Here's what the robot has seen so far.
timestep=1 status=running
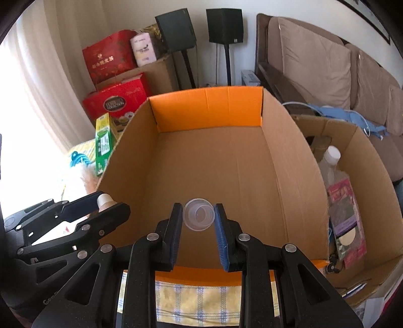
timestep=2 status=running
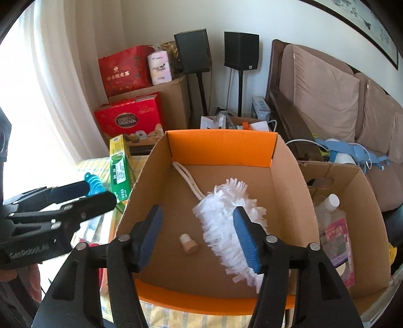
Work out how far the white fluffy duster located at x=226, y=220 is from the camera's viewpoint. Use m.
0.210 m

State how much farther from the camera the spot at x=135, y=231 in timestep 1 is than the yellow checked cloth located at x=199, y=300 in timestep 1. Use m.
0.070 m

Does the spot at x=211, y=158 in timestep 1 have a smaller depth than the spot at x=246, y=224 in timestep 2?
No

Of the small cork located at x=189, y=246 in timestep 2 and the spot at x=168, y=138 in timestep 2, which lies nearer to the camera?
The small cork located at x=189, y=246 in timestep 2

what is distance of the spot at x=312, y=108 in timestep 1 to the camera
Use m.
0.383 m

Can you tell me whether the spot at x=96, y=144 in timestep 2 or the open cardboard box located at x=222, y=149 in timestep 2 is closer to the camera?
The open cardboard box located at x=222, y=149 in timestep 2

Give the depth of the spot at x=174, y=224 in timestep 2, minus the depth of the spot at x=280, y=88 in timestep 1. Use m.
-0.208 m

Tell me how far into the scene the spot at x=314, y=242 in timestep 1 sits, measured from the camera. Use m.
0.116 m

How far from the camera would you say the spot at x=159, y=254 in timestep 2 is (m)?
0.231 m

